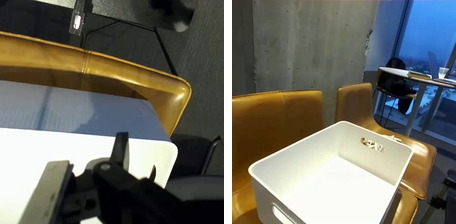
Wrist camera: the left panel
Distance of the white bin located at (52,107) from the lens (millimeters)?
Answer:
426 millimeters
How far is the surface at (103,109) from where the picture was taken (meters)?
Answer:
0.450 meters
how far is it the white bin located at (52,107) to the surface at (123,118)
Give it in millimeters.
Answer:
113 millimeters
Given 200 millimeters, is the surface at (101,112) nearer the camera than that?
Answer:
No
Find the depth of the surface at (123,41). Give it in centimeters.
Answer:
129.3 centimeters
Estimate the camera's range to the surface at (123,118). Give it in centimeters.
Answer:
43.3 centimeters
